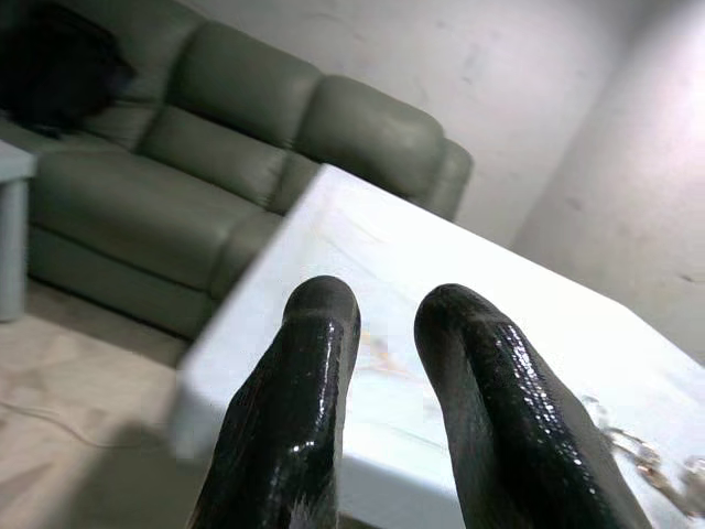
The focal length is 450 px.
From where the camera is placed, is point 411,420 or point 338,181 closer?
point 411,420

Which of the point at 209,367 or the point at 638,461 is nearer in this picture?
the point at 209,367

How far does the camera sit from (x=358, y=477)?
0.235m

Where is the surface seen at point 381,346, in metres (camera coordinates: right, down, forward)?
(0.018, 0.065, 0.348)

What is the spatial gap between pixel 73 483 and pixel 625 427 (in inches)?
36.90

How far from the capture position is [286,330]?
0.075m

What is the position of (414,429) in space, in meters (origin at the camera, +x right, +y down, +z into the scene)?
(0.035, 0.102, 0.274)

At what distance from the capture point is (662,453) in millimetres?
391

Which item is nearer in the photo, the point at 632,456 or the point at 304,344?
the point at 304,344

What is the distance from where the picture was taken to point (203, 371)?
0.797 feet

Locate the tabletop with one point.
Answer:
[424,248]

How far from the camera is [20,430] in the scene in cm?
87.5

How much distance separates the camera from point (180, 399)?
0.775ft

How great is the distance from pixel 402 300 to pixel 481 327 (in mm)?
383

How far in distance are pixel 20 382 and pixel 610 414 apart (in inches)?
43.43

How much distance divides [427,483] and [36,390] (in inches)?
40.45

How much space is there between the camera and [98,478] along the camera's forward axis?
0.863 meters

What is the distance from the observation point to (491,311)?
0.083 m
